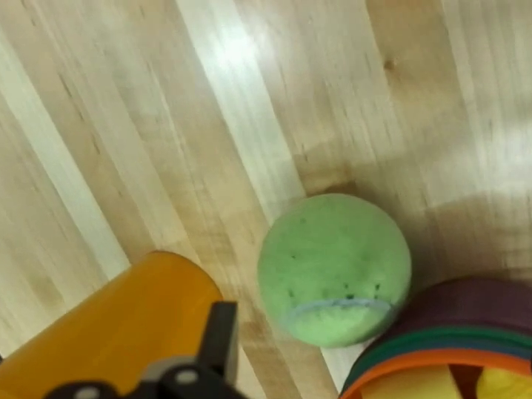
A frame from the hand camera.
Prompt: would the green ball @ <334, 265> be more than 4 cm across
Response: Yes

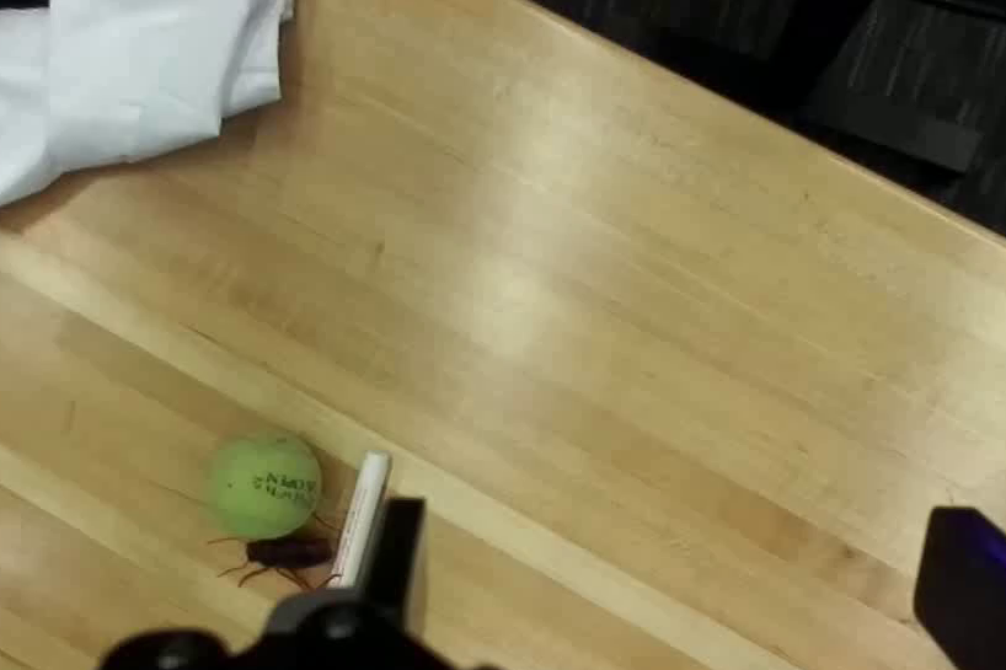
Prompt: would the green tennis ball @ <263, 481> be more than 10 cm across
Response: No

